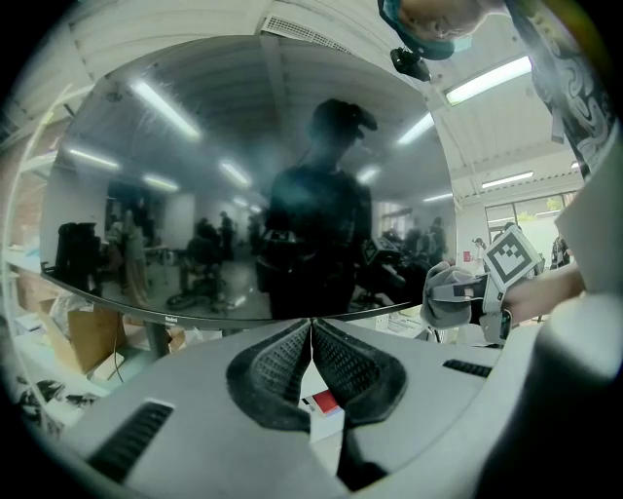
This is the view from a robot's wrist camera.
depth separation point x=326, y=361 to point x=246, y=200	0.092 m
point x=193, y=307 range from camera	0.165 m
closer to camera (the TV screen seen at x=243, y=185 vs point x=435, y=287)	the TV screen seen at x=243, y=185
